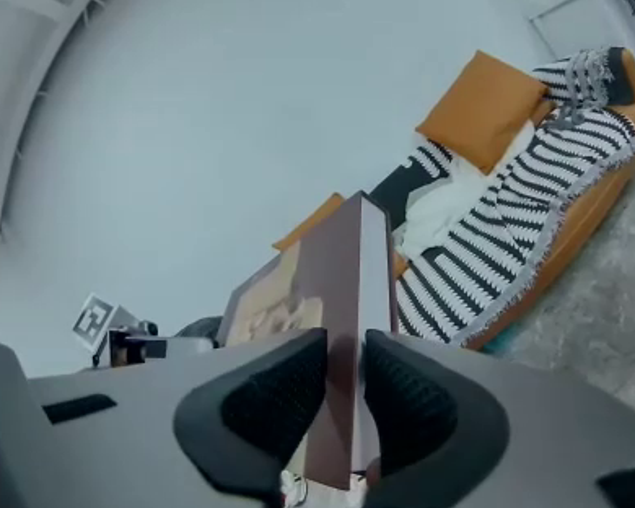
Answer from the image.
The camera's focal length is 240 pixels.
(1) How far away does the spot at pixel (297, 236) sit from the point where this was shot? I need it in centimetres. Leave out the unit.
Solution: 117.7
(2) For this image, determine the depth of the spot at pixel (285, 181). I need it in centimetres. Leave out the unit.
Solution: 119.1
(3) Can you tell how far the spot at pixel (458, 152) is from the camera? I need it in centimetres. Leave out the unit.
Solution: 90.5
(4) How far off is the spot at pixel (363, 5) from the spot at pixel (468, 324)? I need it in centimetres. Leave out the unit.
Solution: 144.6
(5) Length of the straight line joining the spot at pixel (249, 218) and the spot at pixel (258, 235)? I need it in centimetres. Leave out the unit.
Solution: 9.7
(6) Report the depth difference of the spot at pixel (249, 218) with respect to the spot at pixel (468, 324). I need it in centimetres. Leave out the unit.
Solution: 64.0
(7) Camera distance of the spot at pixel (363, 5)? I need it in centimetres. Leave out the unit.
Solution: 80.9
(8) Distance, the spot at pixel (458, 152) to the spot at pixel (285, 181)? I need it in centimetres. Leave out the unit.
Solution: 83.6
